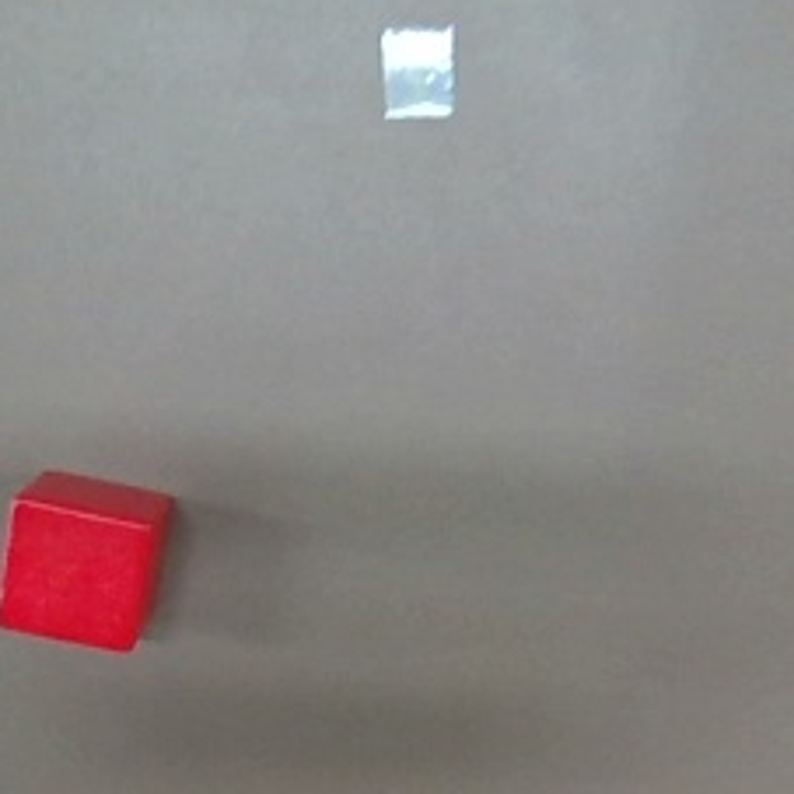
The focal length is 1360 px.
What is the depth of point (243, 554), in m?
0.524
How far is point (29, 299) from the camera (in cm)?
49.3
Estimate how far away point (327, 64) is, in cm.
47.4
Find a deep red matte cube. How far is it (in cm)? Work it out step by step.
Position in the image: (82, 550)
Opposite edges: (8, 545), (155, 575)
Size in the image = sqrt((155 - 8)**2 + (575 - 545)**2) = 150 px
True size ~ 5.2 cm
Distance from the camera = focal length * true size / size in the image = 1360 * 5.2 / 150 = 47.1 cm
